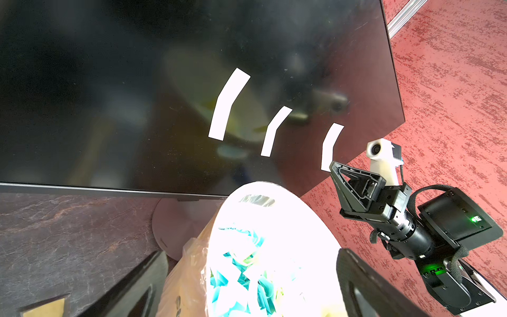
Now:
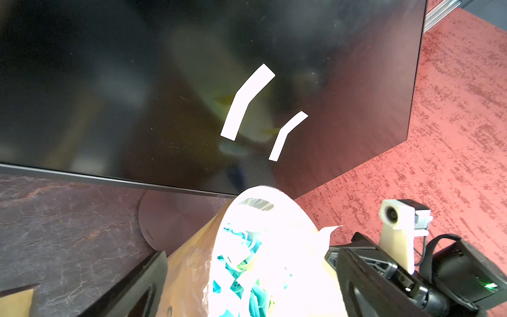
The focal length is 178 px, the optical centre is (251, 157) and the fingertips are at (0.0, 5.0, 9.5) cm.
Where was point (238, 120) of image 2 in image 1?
[224, 121]
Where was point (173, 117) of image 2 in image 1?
[167, 126]
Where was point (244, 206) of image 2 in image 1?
[245, 204]
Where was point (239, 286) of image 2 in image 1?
[247, 279]
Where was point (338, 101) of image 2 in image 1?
[319, 92]
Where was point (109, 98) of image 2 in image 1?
[114, 118]
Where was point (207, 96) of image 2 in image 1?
[196, 103]
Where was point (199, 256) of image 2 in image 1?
[198, 245]
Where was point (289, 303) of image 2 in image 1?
[298, 294]
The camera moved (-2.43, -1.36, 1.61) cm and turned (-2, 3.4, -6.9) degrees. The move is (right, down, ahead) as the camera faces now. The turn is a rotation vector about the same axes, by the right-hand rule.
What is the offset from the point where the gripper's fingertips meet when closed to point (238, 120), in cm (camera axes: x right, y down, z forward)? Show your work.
Match in image 1: (224, 121)
Lens distortion: small
With the camera's turn undone = (224, 121) rotated by (2, -3.4, 6.9) degrees = (218, 110)
Shift in x = 218 − 238 = -20 px
Pixels from centre = 218 − 251 = -33 px
Depth = (focal length × move right − pixels from centre × move ahead) / shift = (178 × (-2.43) − (-33) × 1.61) / (-20) = (-432.54 − (-53.13)) / (-20) = -379.41 / (-20) = 19.0 cm
Right of the camera ≈ -1.4 cm
Down from the camera ≈ -3.7 cm
From the fingertips = (right, down, depth) − fingertips = (-1.4, -3.7, 19.0) − (0.0, 5.0, 9.5) = (-1.4, -8.7, 9.5) cm
If I closed now, would that point be between the fingertips? no
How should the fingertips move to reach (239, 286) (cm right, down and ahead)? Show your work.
Match in image 1: (247, 279)
Lens distortion: small
With the camera's turn undone = (247, 279) rotated by (2, -3.4, 6.9) degrees = (223, 269)
Shift in y = 269 − 286 = -17 px
Pixels from centre = 269 − 157 = 112 px
Depth = (focal length × move down − pixels from centre × move ahead) / shift = (178 × (-1.36) − 112 × 1.61) / (-17) = (-242.08 − 180.32) / (-17) = -422.4 / (-17) = 24.8 cm
Right of the camera ≈ -1.7 cm
Down from the camera ≈ 16.9 cm
From the fingertips = (right, down, depth) − fingertips = (-1.7, 16.9, 24.8) − (0.0, 5.0, 9.5) = (-1.7, 11.9, 15.3) cm
If I closed now, would that point be between the fingertips? no
